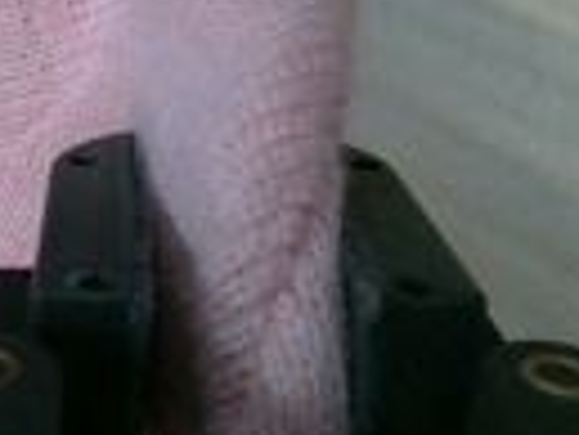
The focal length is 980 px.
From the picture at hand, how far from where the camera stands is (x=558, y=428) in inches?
2.65

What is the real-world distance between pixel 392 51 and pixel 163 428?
0.234 ft

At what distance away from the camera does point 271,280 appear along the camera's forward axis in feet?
0.276

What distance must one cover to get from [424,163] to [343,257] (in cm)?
4.8

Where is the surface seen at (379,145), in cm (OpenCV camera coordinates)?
(1.1, -1.0, 13.4)

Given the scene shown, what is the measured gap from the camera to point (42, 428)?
0.063m

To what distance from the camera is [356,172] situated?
0.321 ft

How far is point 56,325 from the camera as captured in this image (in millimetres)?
74

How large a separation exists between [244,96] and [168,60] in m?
0.013

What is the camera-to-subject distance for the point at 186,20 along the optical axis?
0.098m

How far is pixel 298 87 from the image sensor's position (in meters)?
0.092

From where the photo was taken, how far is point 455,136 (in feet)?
0.433

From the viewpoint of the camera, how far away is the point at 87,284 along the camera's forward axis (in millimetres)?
77

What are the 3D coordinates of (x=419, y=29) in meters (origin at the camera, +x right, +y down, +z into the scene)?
(0.017, -0.026, 0.137)

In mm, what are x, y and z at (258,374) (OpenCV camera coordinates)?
(-3, 13, 82)
